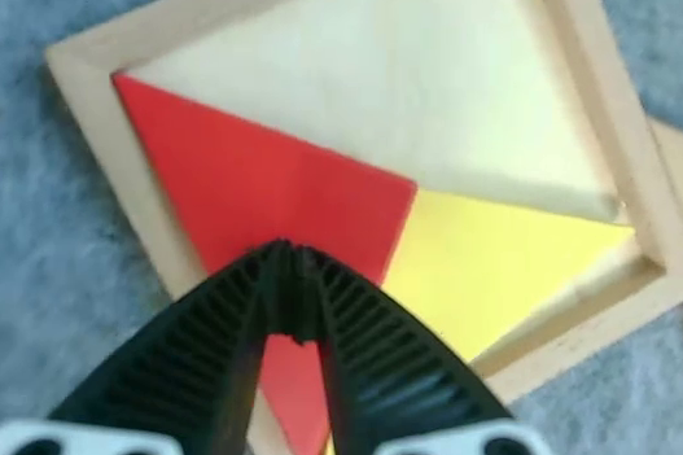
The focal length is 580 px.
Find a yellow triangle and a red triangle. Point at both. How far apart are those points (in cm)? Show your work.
Yellow triangle: at (476, 265), depth ≈ 13.8 cm
Red triangle: at (245, 186), depth ≈ 12.5 cm
Offset in the image plane ≈ 5.6 cm
Depth offset = 13.8 − 12.5 = 1.3 cm
Straight-line distance = √(offset in the image plane² + depth offset²) = √(5.6² + 1.3²) = 5.7 cm
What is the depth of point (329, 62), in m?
0.136
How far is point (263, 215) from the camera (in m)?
0.126
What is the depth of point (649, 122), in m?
0.149
